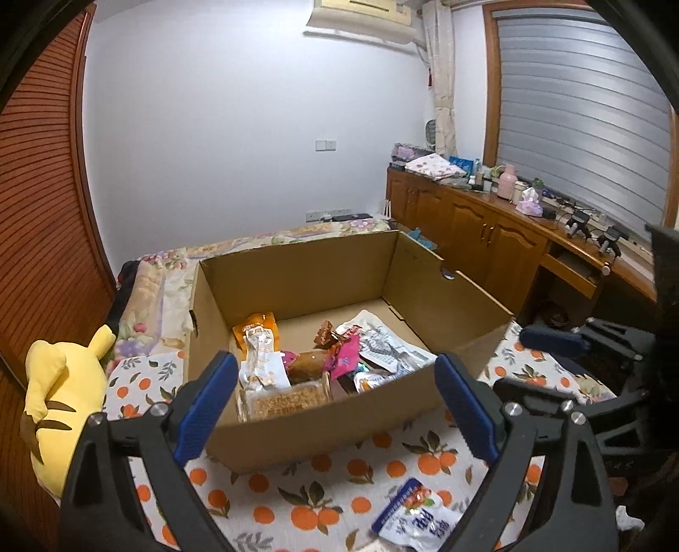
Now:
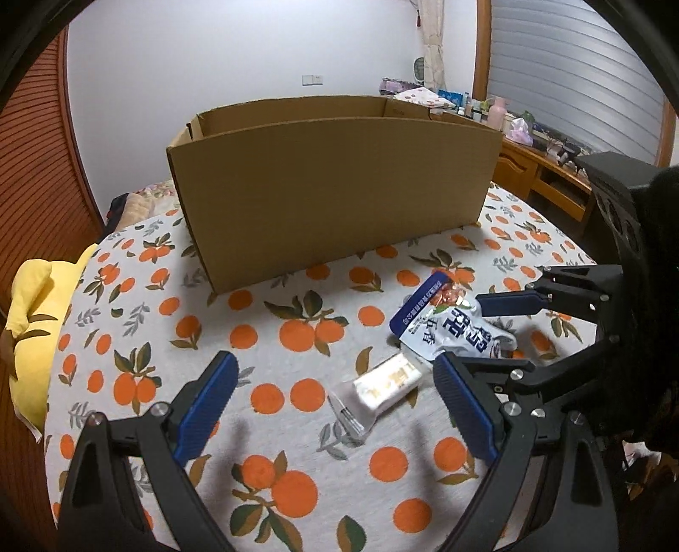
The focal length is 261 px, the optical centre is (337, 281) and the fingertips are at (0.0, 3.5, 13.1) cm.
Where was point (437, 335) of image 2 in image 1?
[407, 529]
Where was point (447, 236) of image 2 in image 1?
[441, 413]
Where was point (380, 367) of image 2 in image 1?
[364, 546]
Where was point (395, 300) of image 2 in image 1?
[382, 491]
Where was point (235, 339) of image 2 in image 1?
[258, 516]
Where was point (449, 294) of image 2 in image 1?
[418, 497]
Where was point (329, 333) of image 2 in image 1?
[328, 518]
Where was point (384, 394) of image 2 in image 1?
out of view
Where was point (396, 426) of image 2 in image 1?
out of view
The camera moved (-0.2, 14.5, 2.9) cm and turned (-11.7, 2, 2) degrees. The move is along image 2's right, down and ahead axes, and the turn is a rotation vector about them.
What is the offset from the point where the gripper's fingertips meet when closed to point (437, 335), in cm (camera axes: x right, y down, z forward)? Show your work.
Same point in image 1: (407, 529)
Lens distortion: too large to triangulate
Depth by eye ≈ 15.6 cm
Right of the camera ≈ 6.4 cm
Down from the camera ≈ 3.4 cm
From the fingertips = (right, down, depth) − fingertips = (6.4, 3.4, 15.6) − (0.0, 3.5, 13.1) = (6.4, -0.1, 2.5) cm
If I closed now, would that point be between the fingertips? no
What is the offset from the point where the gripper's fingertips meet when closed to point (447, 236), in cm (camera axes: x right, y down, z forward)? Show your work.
Same point in image 1: (441, 413)
Lens distortion: too large to triangulate
Depth by eye ≈ 26.9 cm
Right of the camera ≈ 12.3 cm
Down from the camera ≈ -5.1 cm
From the fingertips = (right, down, depth) − fingertips = (12.3, -5.1, 26.9) − (0.0, 3.5, 13.1) = (12.3, -8.6, 13.8) cm
If I closed now, would that point be between the fingertips? no
